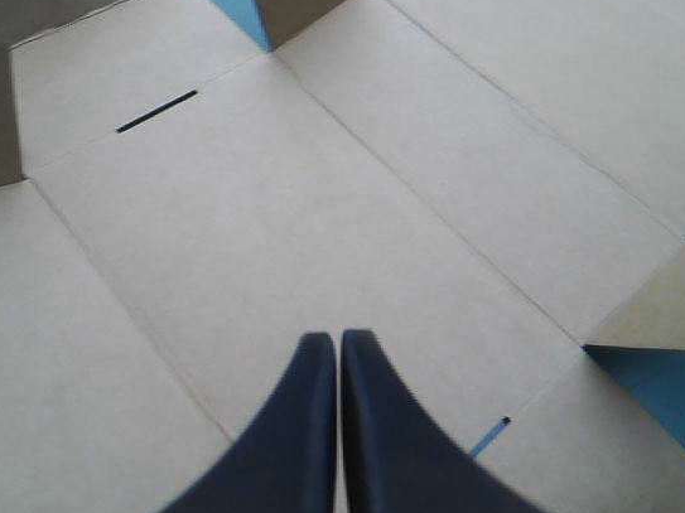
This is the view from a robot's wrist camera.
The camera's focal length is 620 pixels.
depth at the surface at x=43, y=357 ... 31.0 centimeters.
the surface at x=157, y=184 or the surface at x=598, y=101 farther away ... The surface at x=598, y=101.
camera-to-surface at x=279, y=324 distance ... 33.1 centimeters.
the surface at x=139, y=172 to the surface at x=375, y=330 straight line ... 16.5 centimeters.
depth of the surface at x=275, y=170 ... 37.3 centimeters.
